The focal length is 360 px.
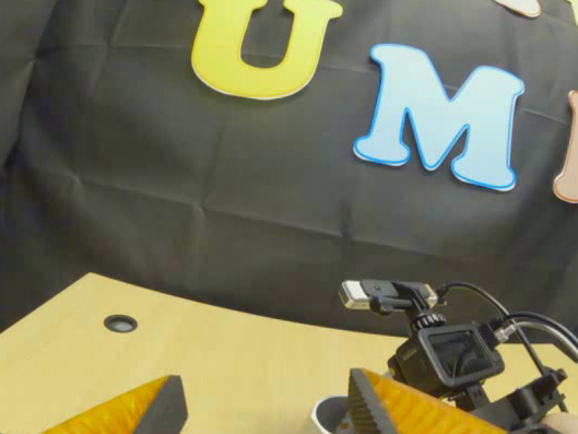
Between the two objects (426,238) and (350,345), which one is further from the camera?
(426,238)

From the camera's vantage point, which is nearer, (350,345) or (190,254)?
(350,345)

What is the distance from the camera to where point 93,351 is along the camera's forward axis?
45.9 centimetres

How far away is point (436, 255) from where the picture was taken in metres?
0.795

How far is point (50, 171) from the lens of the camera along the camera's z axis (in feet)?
2.526

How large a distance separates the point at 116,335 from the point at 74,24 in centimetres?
93.9

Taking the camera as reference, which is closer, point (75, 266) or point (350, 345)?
point (350, 345)

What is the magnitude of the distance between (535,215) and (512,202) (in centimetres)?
9.4

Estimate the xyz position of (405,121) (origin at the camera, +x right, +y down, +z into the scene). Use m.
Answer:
(0.282, -0.258, 0.778)

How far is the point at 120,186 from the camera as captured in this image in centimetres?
78.4

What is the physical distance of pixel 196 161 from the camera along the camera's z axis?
2.573 feet

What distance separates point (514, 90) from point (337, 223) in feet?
2.118

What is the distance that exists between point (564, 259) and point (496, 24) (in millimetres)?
798

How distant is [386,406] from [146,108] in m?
0.848

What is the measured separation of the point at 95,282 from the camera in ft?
2.246

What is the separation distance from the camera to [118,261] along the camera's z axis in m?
0.805

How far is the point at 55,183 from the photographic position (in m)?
0.775

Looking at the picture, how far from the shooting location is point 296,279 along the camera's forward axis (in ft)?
2.676

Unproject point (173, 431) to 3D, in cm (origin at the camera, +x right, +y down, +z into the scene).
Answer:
(-4.6, 10.1, 11.3)

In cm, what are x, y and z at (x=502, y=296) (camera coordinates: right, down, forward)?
(57.8, 23.9, 79.7)

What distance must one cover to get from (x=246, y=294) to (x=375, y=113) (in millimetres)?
579
